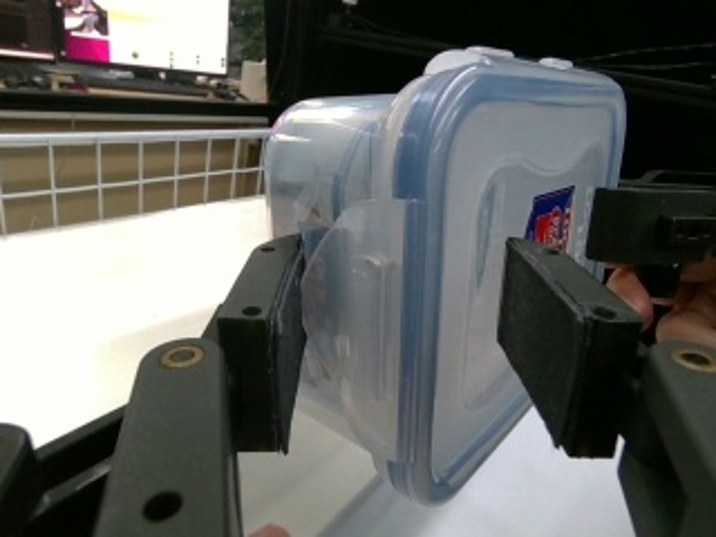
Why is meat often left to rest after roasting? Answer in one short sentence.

Resting helps the meat keep its juices when it is cut.

Is pixel 267,352 further back in the scene than the spot at 464,224? Answer yes or no.

No

Give the depth of pixel 529,95 relative to the camera. Tell me briefly.

The depth of pixel 529,95 is 10.9 centimeters.

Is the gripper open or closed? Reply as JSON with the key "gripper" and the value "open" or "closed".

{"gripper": "open"}

Could you estimate how far pixel 394,415 is from the camera? Tell me briefly.

Pixel 394,415 is at a depth of 10.2 centimeters.

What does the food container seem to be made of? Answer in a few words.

Clear plastic

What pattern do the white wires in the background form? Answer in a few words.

A grid

